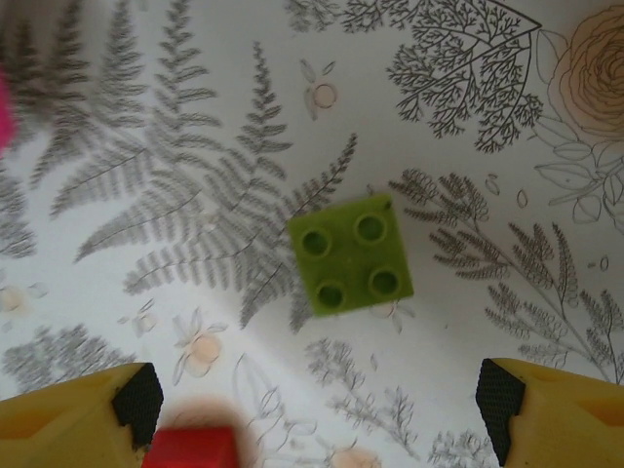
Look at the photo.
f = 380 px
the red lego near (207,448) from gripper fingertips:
2.9 in
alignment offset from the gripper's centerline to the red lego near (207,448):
1.6 in to the left and 2.2 in down
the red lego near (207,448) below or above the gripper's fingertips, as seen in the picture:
below
